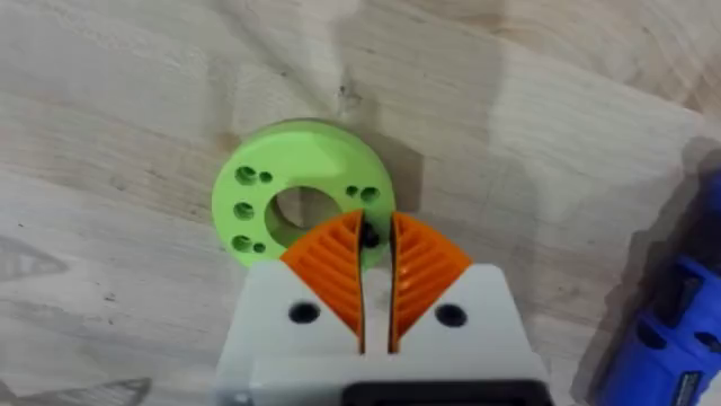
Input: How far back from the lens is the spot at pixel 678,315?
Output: 8.5 inches.
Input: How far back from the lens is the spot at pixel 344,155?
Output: 7.4 inches.
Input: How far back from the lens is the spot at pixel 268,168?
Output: 7.5 inches.
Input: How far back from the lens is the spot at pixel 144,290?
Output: 9.8 inches.
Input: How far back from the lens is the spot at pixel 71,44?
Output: 7.1 inches.
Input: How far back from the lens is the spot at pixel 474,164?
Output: 8.3 inches.
